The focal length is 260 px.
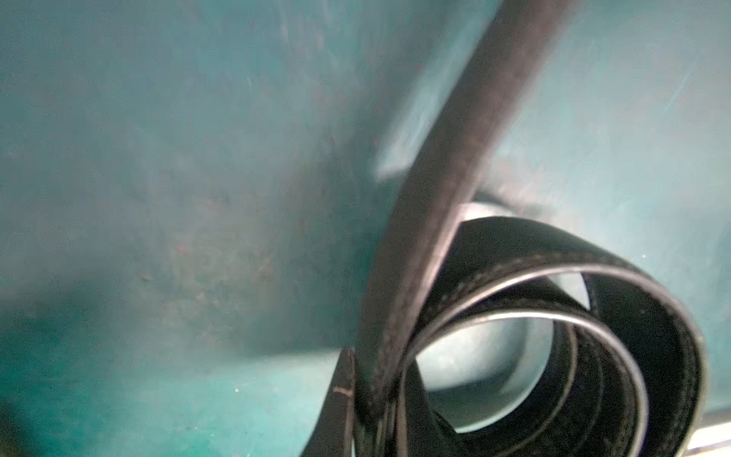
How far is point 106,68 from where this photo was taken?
0.082 m

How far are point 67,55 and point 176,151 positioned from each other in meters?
0.040

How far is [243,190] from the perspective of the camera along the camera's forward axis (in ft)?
0.310

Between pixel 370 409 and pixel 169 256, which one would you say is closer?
pixel 370 409

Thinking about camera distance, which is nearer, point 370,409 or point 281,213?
point 370,409

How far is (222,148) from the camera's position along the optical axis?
9.1 cm

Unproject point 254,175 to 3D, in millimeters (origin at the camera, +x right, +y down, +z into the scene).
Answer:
(-40, -16, 93)

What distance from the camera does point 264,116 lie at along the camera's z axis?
0.293 feet

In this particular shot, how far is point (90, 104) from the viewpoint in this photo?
0.084m

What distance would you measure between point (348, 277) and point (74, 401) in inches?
5.00

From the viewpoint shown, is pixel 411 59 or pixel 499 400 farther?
pixel 499 400

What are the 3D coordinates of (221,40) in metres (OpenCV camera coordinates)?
(-0.046, -0.056, 0.083)

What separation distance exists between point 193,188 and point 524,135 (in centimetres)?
12.5

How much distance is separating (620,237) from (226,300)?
0.169 m

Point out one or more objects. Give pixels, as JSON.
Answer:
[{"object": "coiled belt", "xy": [446, 170]}]

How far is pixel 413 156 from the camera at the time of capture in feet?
0.316

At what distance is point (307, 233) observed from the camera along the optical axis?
0.100 meters

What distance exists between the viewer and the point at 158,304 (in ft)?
0.334
